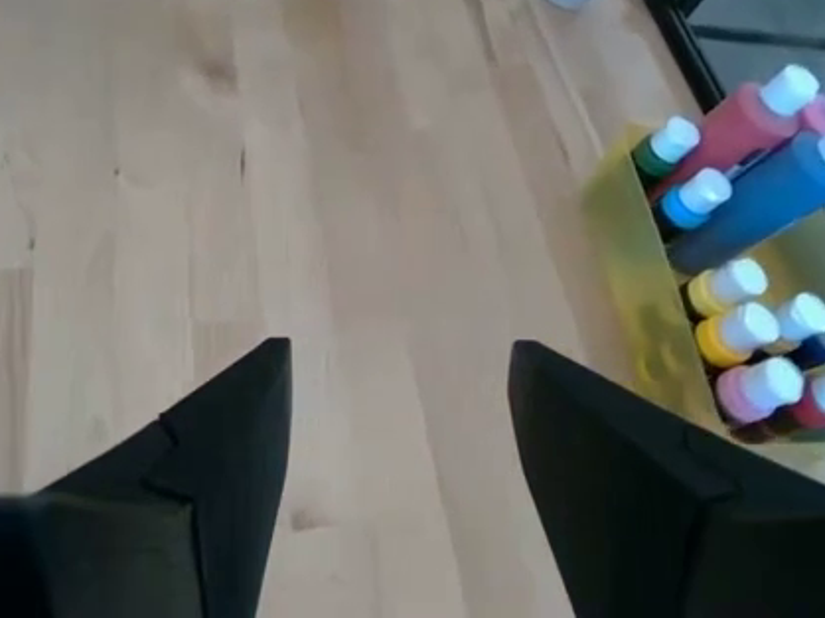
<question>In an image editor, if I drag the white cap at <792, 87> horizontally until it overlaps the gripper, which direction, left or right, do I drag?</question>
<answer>left</answer>
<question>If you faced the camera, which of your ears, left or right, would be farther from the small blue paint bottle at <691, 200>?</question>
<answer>right</answer>
